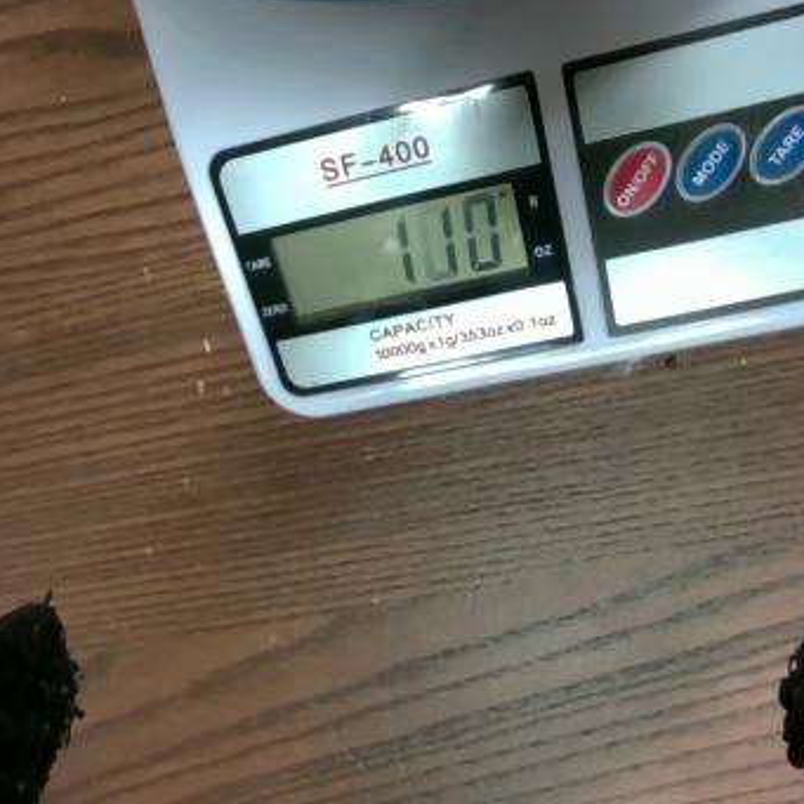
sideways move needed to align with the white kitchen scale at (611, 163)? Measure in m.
Right by 0.033 metres.

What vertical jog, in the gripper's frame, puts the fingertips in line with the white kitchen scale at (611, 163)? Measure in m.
Up by 0.044 metres.

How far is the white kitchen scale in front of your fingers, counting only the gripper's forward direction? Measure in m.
0.084 metres.

